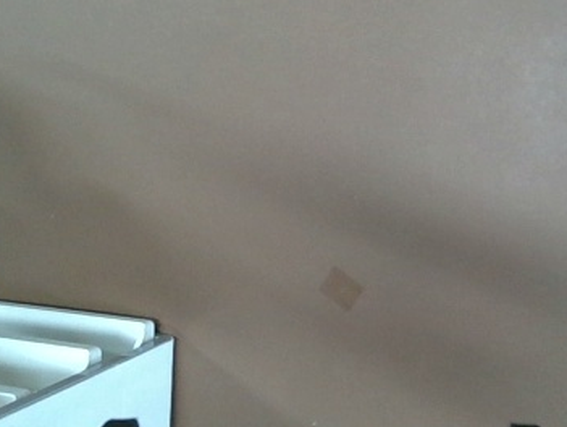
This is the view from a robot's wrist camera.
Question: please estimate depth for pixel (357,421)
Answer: 49.7 centimetres

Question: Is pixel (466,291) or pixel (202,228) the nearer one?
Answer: Pixel (466,291)

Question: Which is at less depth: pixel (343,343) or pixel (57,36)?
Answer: Pixel (343,343)

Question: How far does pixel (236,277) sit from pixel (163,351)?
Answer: 8.6 centimetres

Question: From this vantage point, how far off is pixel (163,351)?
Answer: 53.3 centimetres

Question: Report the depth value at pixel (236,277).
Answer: 52.6 centimetres

